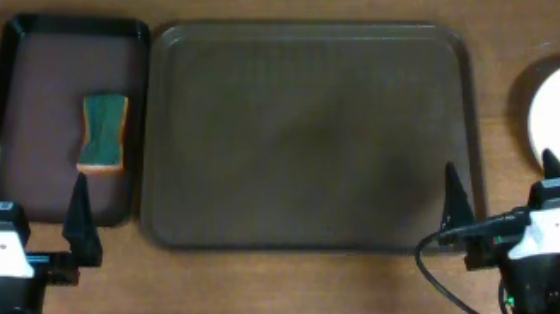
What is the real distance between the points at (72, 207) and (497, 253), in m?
0.392
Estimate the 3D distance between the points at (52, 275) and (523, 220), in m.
0.433
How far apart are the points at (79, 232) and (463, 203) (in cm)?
35.2
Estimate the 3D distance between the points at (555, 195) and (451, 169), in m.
0.109
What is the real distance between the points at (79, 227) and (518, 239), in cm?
39.5
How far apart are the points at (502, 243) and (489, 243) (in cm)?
1.3
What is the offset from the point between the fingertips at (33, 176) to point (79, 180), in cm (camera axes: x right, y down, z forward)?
4.9, 0.1, -1.8
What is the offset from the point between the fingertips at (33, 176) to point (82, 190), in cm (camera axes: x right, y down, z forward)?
5.2, 1.2, -1.5
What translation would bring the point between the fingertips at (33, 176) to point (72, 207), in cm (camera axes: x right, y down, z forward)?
4.9, 2.4, -4.4
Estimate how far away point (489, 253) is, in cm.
70.3
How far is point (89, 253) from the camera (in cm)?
72.5
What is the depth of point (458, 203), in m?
0.720
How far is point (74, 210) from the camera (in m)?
0.723
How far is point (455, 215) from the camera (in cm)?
71.0
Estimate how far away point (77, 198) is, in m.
0.734
